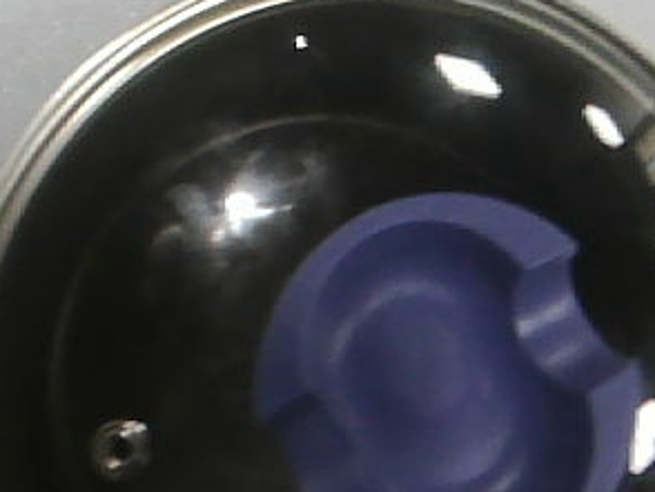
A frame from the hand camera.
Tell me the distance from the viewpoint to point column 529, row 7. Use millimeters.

227 mm

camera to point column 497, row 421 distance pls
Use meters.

0.173 m

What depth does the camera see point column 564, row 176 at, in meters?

0.257 m

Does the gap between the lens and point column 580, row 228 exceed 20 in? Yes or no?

No

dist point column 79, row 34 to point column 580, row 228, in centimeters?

14.7 cm

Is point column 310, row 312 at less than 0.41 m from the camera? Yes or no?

Yes

